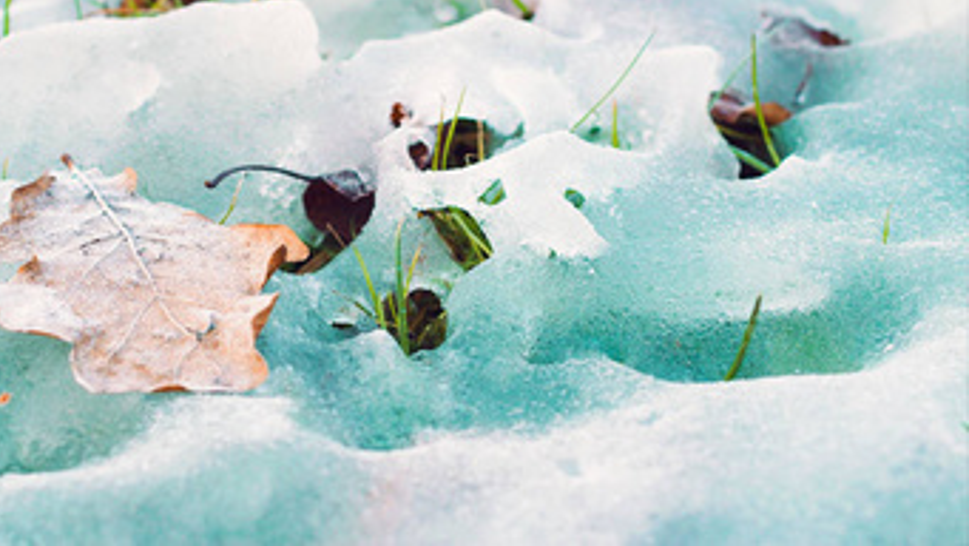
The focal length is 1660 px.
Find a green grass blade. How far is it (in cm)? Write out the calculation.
Pixel: (760, 106)
Endpoints: (751, 35), (774, 166)
Span in pixels = √((774 - 751)² + (166 - 35)²) = 133 px
Actual span ≈ 3.8 cm
Depth = focal length × actual span / span in pixels = 1660 × 3.8 / 133 = 47.4 cm
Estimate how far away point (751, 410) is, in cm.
35.7
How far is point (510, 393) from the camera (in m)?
0.38
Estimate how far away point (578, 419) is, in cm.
36.7
